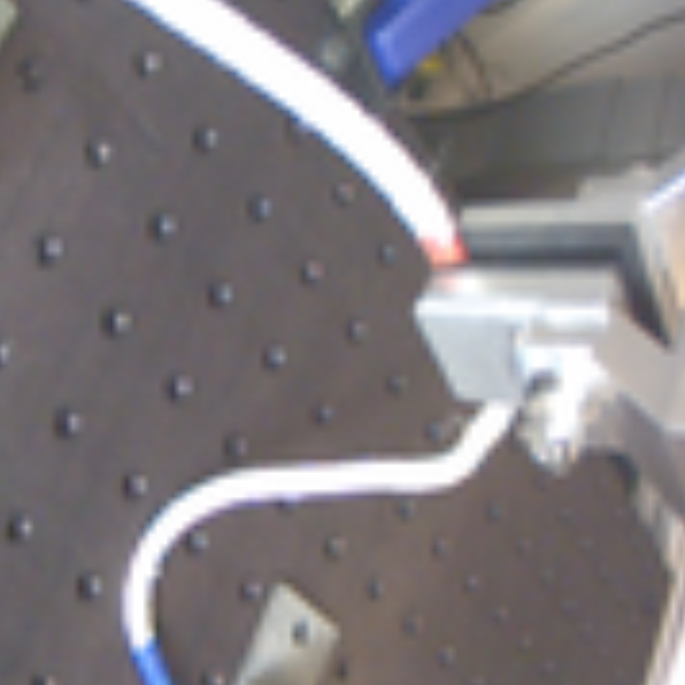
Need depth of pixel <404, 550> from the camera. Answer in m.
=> 0.300 m
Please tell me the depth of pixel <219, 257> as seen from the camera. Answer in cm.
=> 24.1 cm
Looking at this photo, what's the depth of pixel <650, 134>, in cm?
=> 103.5 cm
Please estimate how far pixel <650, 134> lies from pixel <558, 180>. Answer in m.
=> 0.136 m
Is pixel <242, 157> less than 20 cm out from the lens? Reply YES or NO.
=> NO
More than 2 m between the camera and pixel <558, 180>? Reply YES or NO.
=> NO
